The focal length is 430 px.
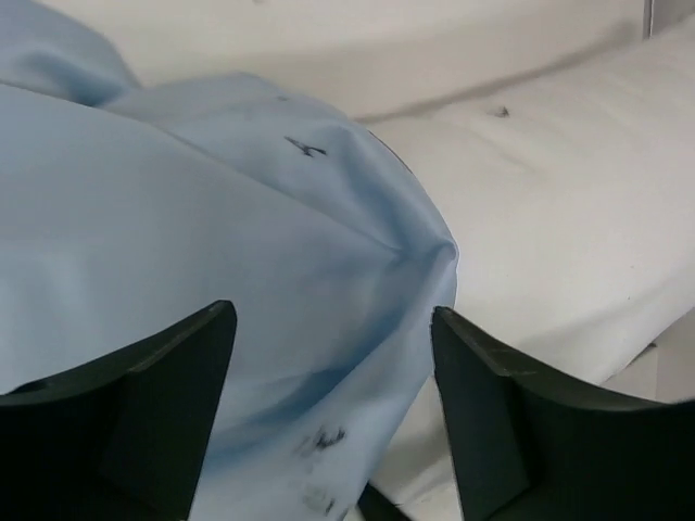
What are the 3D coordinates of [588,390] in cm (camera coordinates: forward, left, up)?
(7.6, -4.3, -2.3)

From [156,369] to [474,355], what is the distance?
2.79 inches

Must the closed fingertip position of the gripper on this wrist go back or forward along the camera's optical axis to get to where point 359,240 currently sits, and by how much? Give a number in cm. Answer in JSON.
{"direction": "forward", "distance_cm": 8.1}

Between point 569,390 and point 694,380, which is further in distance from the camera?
point 694,380

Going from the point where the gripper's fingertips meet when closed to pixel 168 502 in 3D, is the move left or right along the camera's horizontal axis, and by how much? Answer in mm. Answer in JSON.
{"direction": "left", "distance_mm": 35}

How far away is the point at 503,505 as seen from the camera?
82 mm

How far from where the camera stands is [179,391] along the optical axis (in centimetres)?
10.3

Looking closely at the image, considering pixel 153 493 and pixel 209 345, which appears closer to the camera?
pixel 153 493

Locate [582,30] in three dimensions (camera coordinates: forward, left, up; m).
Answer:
(0.506, -0.282, 0.281)

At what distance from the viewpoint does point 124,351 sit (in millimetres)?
98

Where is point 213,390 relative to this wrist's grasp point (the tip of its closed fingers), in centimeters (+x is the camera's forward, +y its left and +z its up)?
(-2.1, 3.4, -2.1)

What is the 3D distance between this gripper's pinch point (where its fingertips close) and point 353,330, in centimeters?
7.7

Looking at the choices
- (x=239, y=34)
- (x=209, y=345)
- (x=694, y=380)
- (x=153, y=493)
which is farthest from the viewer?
(x=694, y=380)

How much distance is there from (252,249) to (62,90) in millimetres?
176

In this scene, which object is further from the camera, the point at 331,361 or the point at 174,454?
the point at 331,361

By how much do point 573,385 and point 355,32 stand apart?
37.0cm

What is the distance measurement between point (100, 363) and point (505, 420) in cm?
8.4

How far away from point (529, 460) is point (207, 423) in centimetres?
9.1

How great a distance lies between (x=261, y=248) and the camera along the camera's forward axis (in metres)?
0.221

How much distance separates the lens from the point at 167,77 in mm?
309

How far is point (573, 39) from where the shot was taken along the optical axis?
50.2cm

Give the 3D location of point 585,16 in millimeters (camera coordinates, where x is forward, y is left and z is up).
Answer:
(504, -285, 296)

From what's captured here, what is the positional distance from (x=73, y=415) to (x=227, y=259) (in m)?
0.158

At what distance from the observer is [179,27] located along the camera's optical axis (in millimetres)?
306

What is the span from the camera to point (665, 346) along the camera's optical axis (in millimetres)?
733

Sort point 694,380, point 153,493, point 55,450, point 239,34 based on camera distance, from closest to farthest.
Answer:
point 55,450
point 153,493
point 239,34
point 694,380

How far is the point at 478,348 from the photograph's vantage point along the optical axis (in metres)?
0.100
